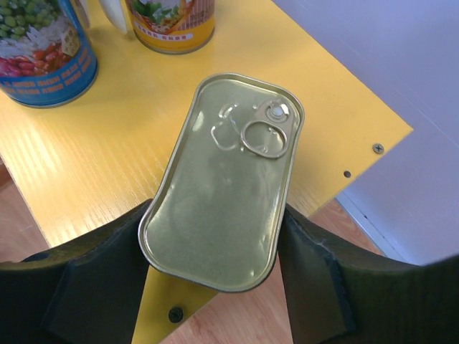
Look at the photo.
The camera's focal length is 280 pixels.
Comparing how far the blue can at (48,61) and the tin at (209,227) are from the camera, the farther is the blue can.
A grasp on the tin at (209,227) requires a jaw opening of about 5 cm.
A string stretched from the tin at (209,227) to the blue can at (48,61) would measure 13 cm.
